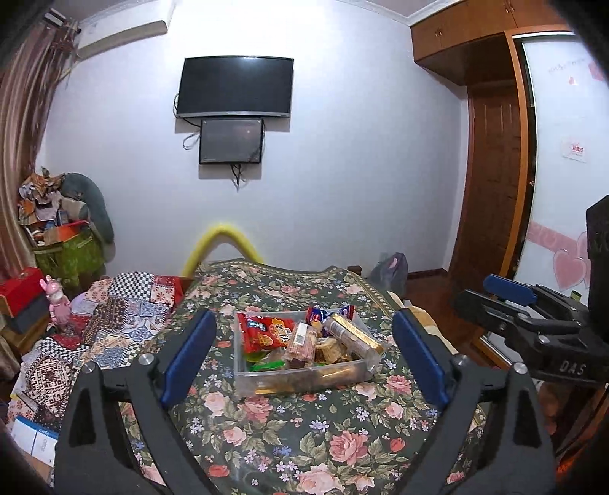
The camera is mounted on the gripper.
Find the patchwork quilt and give the pixel.
(114, 320)

Straight-line distance, the red snack bag located at (267, 333) to the spot at pixel (298, 117)? A rough figure will do.
around 1434 mm

Give a pixel on a floral cloth, and its distance along the optical axis in millimetres.
(289, 430), 270 mm

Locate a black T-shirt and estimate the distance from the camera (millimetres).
I can't spot any black T-shirt.

